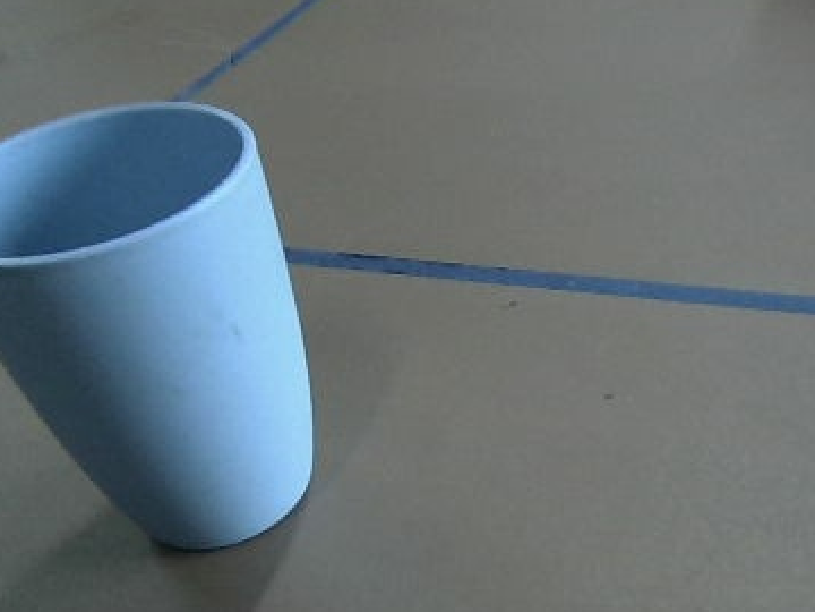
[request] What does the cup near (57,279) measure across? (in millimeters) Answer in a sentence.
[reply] The real width of the cup near (57,279) is roughly 70mm.
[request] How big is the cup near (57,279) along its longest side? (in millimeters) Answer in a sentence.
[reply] The object referred to as the cup near (57,279) is roughly 117mm long.
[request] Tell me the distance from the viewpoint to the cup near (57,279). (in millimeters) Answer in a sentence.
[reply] The distance from the camera to the cup near (57,279) is 224mm.
